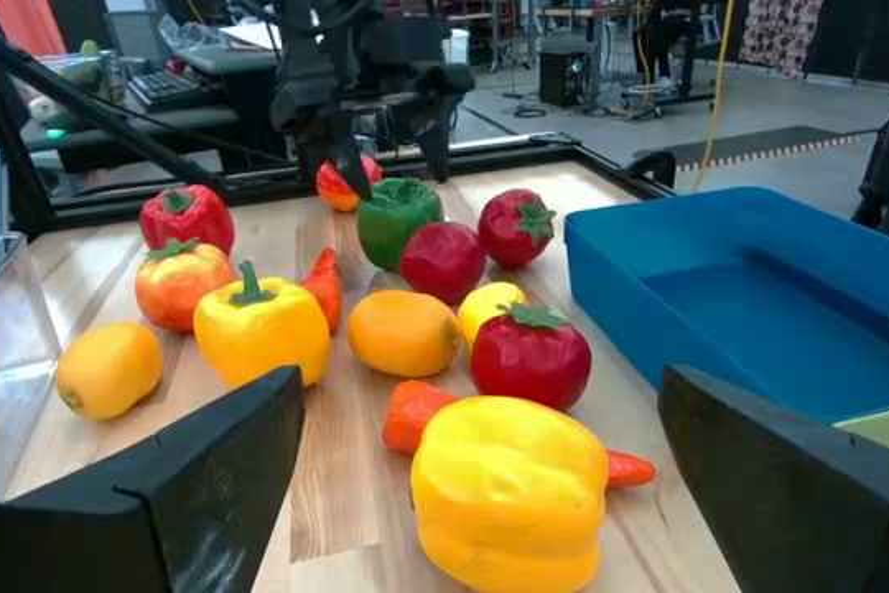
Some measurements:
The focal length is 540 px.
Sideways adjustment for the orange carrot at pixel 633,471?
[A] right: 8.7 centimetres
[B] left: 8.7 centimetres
[A] right: 8.7 centimetres
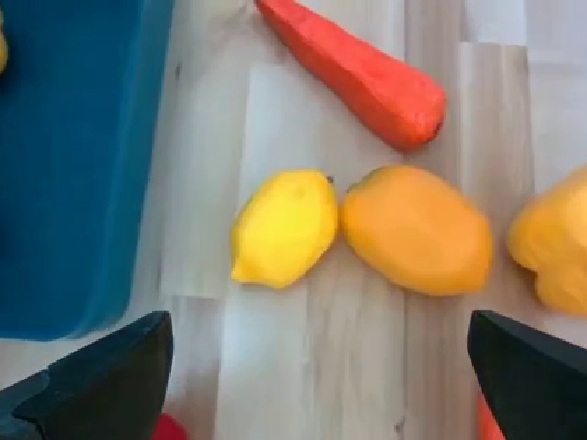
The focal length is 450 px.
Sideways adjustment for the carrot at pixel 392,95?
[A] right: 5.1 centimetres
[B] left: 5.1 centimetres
[A] right: 5.1 centimetres
